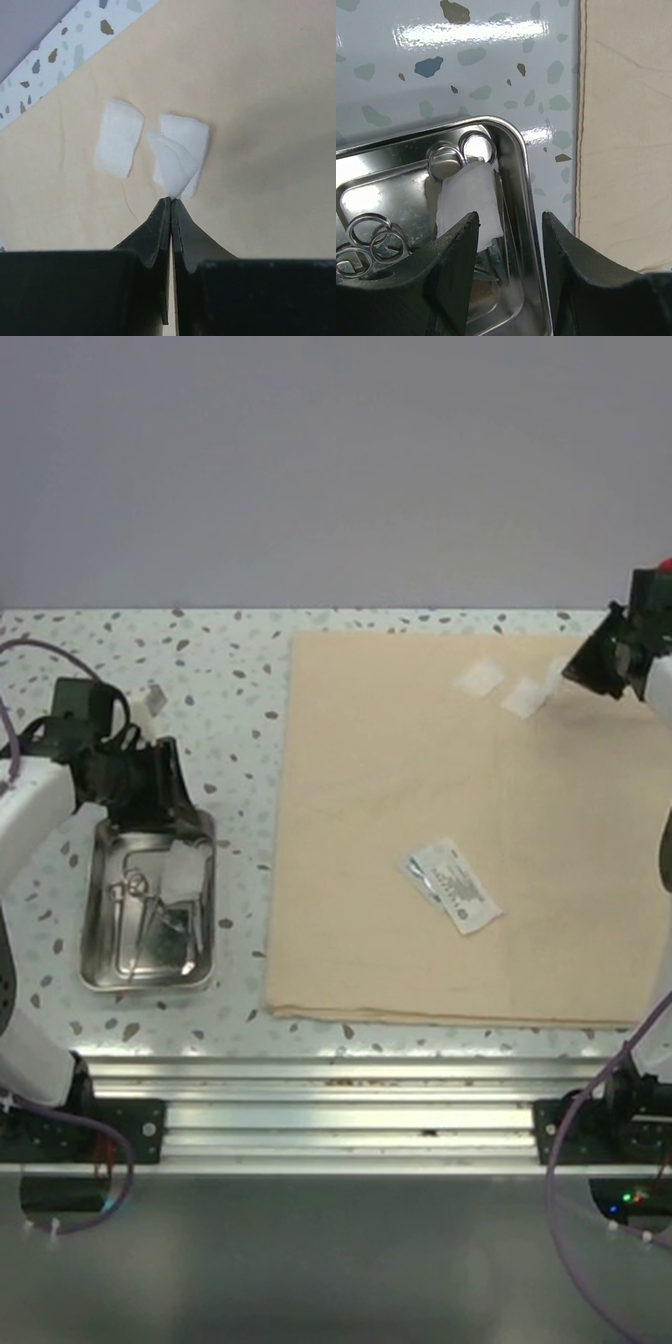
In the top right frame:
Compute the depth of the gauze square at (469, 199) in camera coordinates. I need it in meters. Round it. 0.20 meters from the camera.
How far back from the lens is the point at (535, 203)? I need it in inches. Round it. Roughly 10 inches.
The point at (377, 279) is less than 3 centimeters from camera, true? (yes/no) No
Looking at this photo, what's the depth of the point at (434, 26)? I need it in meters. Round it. I'd say 0.18 meters.
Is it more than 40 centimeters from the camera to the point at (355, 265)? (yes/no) No
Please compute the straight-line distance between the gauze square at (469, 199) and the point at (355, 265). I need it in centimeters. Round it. I'd say 10 centimeters.
